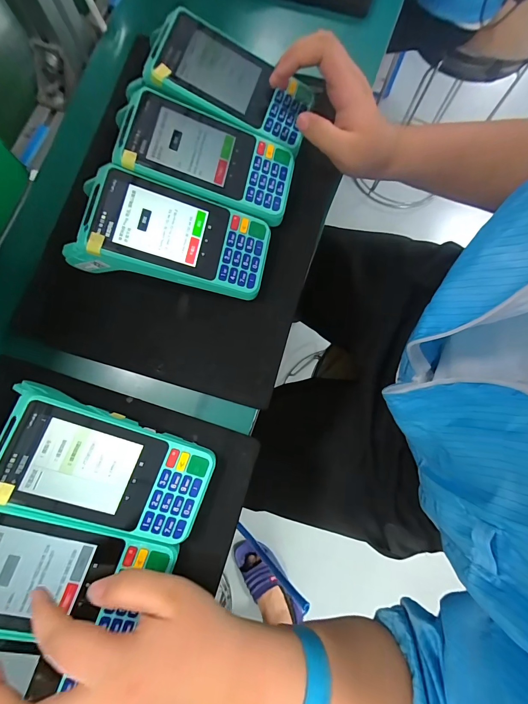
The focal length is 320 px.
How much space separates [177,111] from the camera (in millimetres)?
278

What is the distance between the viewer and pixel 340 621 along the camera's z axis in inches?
11.01

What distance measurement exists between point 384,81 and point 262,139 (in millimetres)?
1346

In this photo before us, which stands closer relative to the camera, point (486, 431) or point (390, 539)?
point (486, 431)

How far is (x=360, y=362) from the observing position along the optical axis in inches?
19.50

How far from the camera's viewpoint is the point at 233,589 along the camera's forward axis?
952 millimetres

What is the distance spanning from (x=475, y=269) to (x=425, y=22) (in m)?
0.82

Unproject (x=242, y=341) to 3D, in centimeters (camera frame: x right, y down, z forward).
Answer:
(-2.0, -1.0, 29.9)

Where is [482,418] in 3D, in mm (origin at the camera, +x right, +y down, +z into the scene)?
(137, 42, 203)

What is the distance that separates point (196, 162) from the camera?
0.908ft

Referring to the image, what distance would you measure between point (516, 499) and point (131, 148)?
1.192 ft

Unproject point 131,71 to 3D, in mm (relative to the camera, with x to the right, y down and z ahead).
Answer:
(-154, -325, 375)

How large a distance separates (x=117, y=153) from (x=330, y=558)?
3.477 ft

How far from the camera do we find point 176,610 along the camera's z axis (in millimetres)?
196

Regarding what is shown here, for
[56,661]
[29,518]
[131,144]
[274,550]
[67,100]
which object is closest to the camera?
[56,661]

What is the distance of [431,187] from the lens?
0.35 metres

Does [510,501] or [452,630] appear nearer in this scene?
[510,501]

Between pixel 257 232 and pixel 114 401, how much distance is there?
0.650 ft

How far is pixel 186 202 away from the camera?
0.903 ft

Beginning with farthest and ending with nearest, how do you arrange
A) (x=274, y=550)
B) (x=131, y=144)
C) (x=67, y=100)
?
(x=274, y=550)
(x=67, y=100)
(x=131, y=144)

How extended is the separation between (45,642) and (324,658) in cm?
17.8

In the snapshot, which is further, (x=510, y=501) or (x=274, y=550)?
(x=274, y=550)

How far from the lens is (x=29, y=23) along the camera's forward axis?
0.31 m
